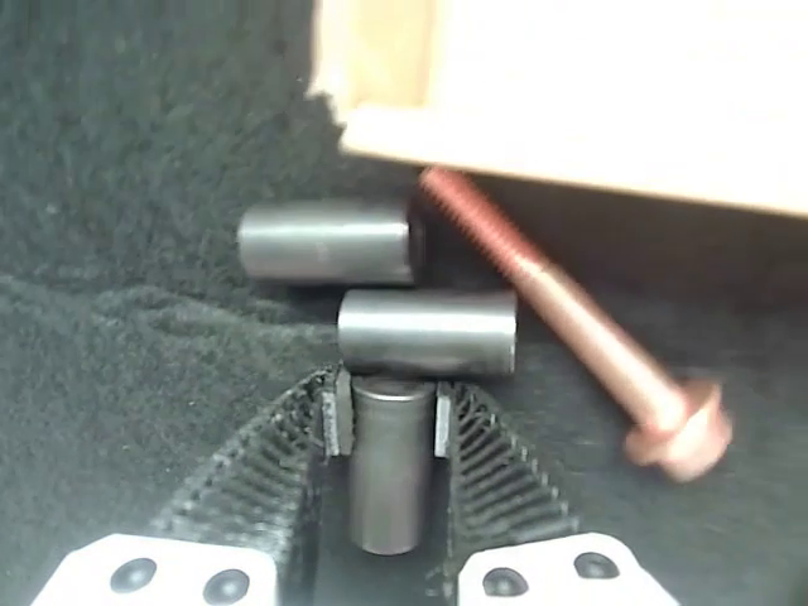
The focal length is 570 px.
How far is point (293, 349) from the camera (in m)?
0.140
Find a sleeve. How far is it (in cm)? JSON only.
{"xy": [385, 494], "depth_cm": 12.1}
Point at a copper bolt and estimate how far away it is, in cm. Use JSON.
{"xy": [556, 317], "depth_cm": 12.0}
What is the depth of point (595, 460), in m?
0.132
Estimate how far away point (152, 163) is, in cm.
13.8
